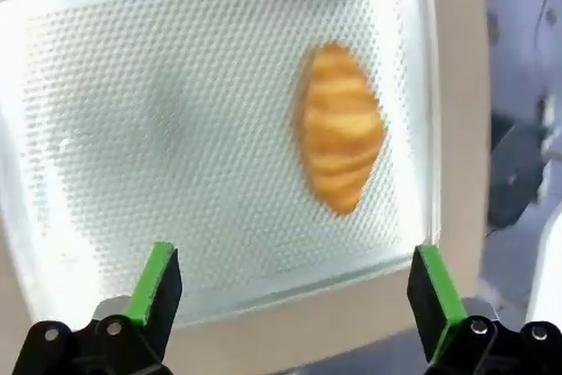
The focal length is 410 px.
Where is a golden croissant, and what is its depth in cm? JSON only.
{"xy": [341, 127], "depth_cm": 31.7}
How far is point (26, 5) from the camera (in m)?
0.267
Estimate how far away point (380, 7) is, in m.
0.362
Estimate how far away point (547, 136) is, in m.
1.586
